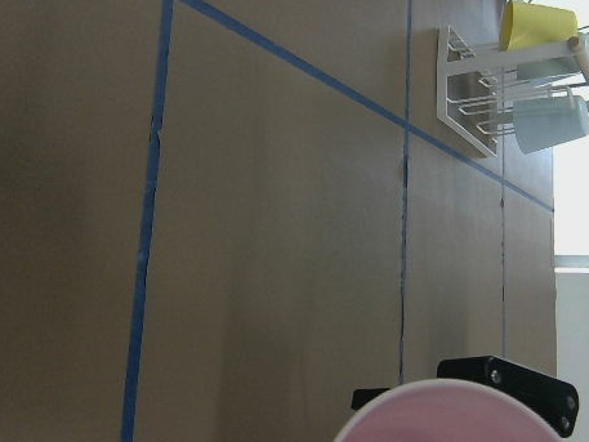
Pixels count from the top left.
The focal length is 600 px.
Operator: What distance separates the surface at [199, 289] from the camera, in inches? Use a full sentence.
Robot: In this image, the depth of the surface at [199, 289] is roughly 16.6 inches.
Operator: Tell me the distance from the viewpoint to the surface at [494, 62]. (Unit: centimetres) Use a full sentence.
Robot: The range from the camera to the surface at [494, 62] is 77.2 centimetres.
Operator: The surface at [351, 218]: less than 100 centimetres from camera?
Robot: Yes.
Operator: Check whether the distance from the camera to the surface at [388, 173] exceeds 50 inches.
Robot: No.
